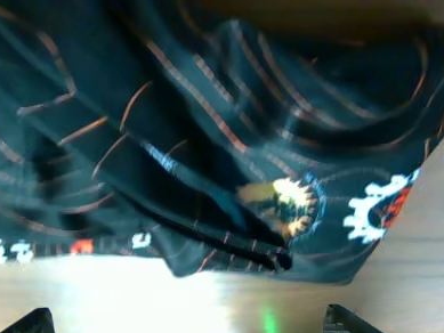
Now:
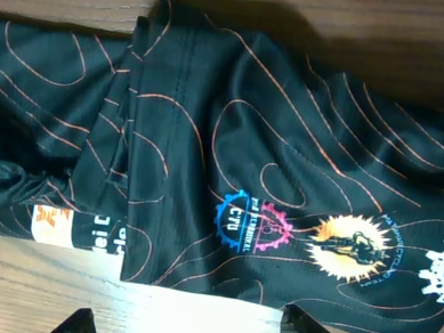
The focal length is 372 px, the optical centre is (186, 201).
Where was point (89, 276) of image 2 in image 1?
out of view
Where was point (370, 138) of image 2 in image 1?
[276, 108]
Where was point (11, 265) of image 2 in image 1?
out of view
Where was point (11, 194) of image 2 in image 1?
out of view
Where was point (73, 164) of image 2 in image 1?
out of view
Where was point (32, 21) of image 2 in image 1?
out of view
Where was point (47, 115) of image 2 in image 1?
out of view
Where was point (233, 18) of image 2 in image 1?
out of view
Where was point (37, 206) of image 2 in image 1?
out of view
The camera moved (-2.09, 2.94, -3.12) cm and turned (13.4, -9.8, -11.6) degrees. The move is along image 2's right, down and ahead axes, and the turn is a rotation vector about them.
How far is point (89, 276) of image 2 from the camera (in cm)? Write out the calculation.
In image 1: out of view, so can't triangulate
Depth ≈ 25.6 cm
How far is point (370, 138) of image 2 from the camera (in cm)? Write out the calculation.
In image 1: (276, 108)
Lens distortion: small
Without the rotation = (276, 108) rotated by (-13.4, 9.8, 11.6) degrees = (353, 221)
Disparity in y = 221 - 138 = 83 px
Pixels from centre = 221 - 201 = 20 px
Depth = (focal length × move down - pixels from centre × move ahead) / disparity = (372 × 2.94 - 20 × (-3.12)) / 83 = (1093.68 - (-62.4)) / 83 = 1156.08 / 83 = 13.9 cm
